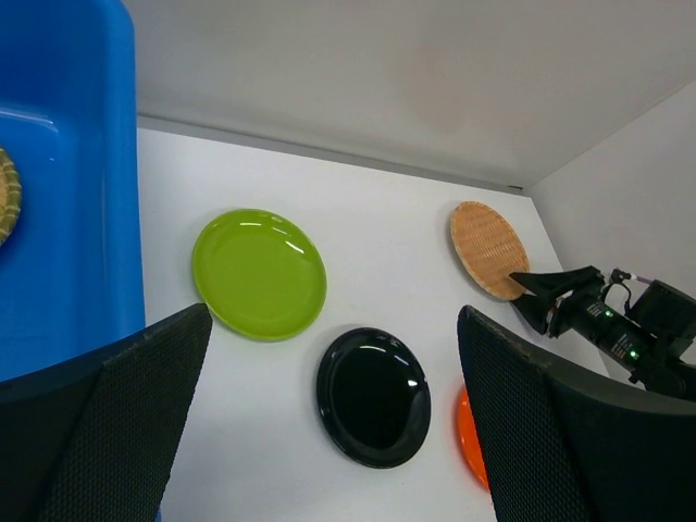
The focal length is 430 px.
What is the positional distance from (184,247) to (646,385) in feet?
1.85

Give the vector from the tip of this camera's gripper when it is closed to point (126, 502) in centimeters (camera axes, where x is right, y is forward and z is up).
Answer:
(-4.3, -5.5, -3.6)

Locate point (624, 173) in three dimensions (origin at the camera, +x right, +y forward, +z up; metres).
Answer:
(0.506, 0.774, 0.168)

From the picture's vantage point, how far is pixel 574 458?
7.0 cm

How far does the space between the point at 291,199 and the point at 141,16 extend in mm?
242

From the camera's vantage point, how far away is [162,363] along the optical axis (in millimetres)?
111

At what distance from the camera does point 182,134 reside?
1.649ft

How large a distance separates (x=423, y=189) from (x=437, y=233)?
81mm

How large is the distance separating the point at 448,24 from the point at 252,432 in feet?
1.57

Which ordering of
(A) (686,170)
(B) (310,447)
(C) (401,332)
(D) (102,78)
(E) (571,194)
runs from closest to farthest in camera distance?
(D) (102,78) → (B) (310,447) → (C) (401,332) → (A) (686,170) → (E) (571,194)

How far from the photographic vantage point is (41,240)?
36.4cm

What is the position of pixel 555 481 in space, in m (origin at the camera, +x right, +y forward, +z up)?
(0.038, 0.077, -0.039)

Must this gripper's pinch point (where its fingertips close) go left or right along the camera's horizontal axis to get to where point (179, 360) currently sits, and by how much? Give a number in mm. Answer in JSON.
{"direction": "left", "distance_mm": 42}

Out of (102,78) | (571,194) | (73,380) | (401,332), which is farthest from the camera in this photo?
(571,194)

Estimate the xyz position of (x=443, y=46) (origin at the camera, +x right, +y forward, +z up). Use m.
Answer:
(0.113, 0.504, 0.260)

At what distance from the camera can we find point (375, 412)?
1.528 feet

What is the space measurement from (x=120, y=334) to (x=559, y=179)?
2.875 feet

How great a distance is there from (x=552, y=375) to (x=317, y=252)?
429mm

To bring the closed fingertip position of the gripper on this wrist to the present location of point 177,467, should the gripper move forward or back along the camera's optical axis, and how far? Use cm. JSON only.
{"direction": "forward", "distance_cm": 20.1}

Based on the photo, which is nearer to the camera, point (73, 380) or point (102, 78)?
point (73, 380)

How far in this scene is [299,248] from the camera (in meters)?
0.50

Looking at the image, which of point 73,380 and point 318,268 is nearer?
point 73,380

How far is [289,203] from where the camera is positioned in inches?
21.11

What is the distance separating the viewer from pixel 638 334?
556 mm

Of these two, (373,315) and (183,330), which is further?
(373,315)

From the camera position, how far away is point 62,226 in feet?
1.23

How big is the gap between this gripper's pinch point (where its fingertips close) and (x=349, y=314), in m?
0.37
